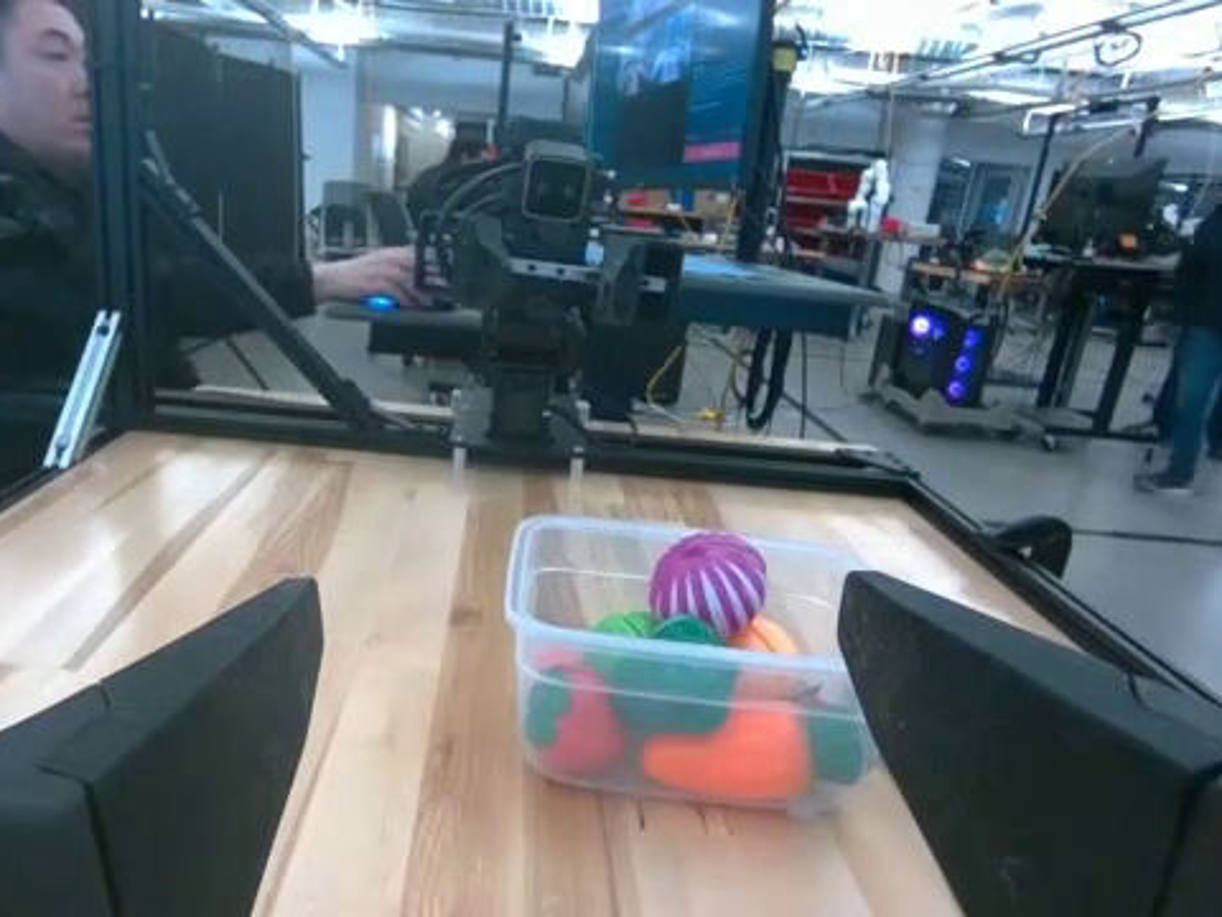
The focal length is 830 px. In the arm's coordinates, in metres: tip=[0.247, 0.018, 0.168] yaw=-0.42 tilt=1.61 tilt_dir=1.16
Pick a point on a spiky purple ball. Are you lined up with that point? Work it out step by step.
Spiky purple ball: pixel (709, 584)
Spot straight below the gripper: below the image
Error right in the image ≈ 0.095 m
Error up in the image ≈ 0.238 m
Image right, in the arm's axes = (cos(yaw), sin(yaw)) = (cos(-0.42), sin(-0.42)) = (0.913, -0.408)
Image up, in the arm's axes = (-sin(yaw), cos(yaw)) = (0.408, 0.913)
Move = error right × image right + error up × image up = 0.095 × (0.913, -0.408) + 0.238 × (0.408, 0.913) = (0.184, 0.179) m
New position = tip + move = (0.247, 0.018) + (0.184, 0.179) = (0.431, 0.197) m
Length of the move = √(0.184² + 0.179²) = 0.257 m
Lined up (within 0.02 m)? 0.257 ≥ 0.02, so no
